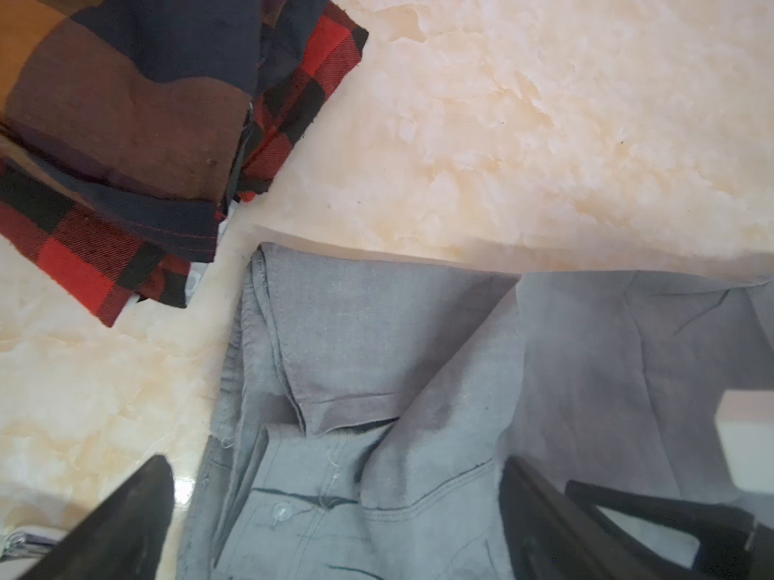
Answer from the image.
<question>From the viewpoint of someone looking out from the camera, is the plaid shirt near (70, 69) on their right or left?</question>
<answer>left</answer>
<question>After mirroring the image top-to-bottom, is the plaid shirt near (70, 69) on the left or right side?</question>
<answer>left</answer>
